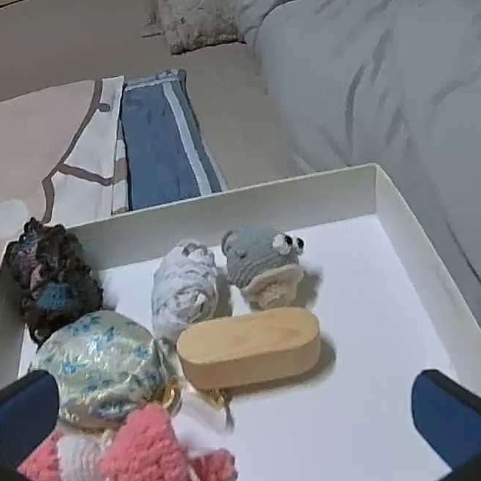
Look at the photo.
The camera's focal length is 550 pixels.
Question: Would panning the wrist camera slightly left bring the white tray located at (332, 444) nearer the image centre?
Answer: No

Question: A curtain is lowered over the photo from its top edge. Which of the grey crochet creature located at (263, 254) or the wooden oval block located at (271, 344) gets covered first?
Answer: The grey crochet creature

